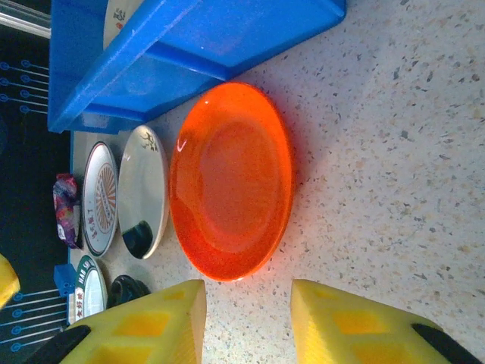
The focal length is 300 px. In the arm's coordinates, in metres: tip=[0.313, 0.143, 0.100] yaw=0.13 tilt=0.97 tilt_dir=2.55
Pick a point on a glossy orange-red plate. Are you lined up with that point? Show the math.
Glossy orange-red plate: at (233, 174)
Where the gripper would land if it went straight down: (377, 264)
Offset right in the image ≈ -0.111 m
Offset up in the image ≈ 0.060 m
Image right, in the arm's axes = (cos(yaw), sin(yaw)) = (cos(0.13), sin(0.13)) = (0.992, 0.130)
Image up, in the arm's axes = (-sin(yaw), cos(yaw)) = (-0.130, 0.992)
Move = offset right × image right + offset up × image up = -0.111 × (0.992, 0.130) + 0.060 × (-0.130, 0.992) = (-0.118, 0.045) m
Target = tip + move = (0.313, 0.143) + (-0.118, 0.045) = (0.195, 0.188) m
Distance to move = √((-0.118)² + 0.045²) = 0.126 m
Lined up (within 0.02 m)? 0.126 ≥ 0.02, so no
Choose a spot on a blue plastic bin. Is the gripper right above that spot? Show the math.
Blue plastic bin: at (177, 48)
Where the gripper would land if it went straight down: (377, 264)
Offset right in the image ≈ -0.086 m
Offset up in the image ≈ 0.130 m
Image right, in the arm's axes = (cos(yaw), sin(yaw)) = (cos(0.13), sin(0.13)) = (0.992, 0.130)
Image up, in the arm's axes = (-sin(yaw), cos(yaw)) = (-0.130, 0.992)
Move = offset right × image right + offset up × image up = -0.086 × (0.992, 0.130) + 0.130 × (-0.130, 0.992) = (-0.102, 0.118) m
Target = tip + move = (0.313, 0.143) + (-0.102, 0.118) = (0.211, 0.261) m
Distance to move = √((-0.102)² + 0.118²) = 0.156 m
Lined up (within 0.02 m)? 0.156 ≥ 0.02, so no
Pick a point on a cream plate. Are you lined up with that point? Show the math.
Cream plate: at (144, 170)
Where the gripper would land if it went straight down: (377, 264)
Offset right in the image ≈ -0.287 m
Offset up in the image ≈ 0.086 m
Image right, in the arm's axes = (cos(yaw), sin(yaw)) = (cos(0.13), sin(0.13)) = (0.992, 0.130)
Image up, in the arm's axes = (-sin(yaw), cos(yaw)) = (-0.130, 0.992)
Move = offset right × image right + offset up × image up = -0.287 × (0.992, 0.130) + 0.086 × (-0.130, 0.992) = (-0.296, 0.048) m
Target = tip + move = (0.313, 0.143) + (-0.296, 0.048) = (0.017, 0.191) m
Distance to move = √((-0.296)² + 0.048²) = 0.300 m
Lined up (within 0.02 m)? 0.300 ≥ 0.02, so no
